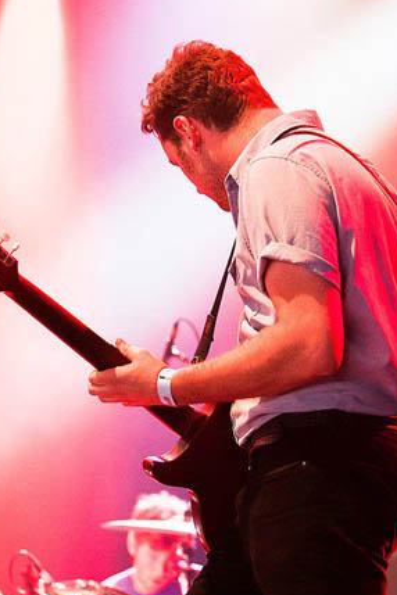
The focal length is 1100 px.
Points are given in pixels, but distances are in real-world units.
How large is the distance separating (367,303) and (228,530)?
67 centimetres

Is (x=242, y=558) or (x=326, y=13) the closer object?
(x=242, y=558)

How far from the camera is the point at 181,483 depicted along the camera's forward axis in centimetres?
274

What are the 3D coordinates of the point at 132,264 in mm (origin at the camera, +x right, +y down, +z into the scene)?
(-489, -245, 8172)

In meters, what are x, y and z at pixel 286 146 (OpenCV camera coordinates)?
(0.20, -0.34, 2.53)

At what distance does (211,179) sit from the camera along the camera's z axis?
2.90 metres

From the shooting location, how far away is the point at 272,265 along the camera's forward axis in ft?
7.76

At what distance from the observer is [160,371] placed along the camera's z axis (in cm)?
256

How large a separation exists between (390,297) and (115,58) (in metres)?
5.83

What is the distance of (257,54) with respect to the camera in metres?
7.81

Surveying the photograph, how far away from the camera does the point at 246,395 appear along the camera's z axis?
2.34 meters

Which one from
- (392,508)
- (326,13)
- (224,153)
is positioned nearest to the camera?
(392,508)

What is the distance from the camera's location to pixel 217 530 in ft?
8.70

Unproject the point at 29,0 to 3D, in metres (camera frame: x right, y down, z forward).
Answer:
(-1.18, -2.06, 7.81)

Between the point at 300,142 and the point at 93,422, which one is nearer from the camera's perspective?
the point at 300,142

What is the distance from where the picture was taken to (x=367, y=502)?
228 cm

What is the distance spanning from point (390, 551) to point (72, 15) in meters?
6.19

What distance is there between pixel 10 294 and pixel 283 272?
1.13m

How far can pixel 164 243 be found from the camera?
8173 millimetres

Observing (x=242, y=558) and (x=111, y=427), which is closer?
(x=242, y=558)

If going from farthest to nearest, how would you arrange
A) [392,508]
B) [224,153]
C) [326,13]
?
[326,13] → [224,153] → [392,508]

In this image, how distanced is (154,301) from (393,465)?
19.6ft

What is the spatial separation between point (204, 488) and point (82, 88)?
572cm
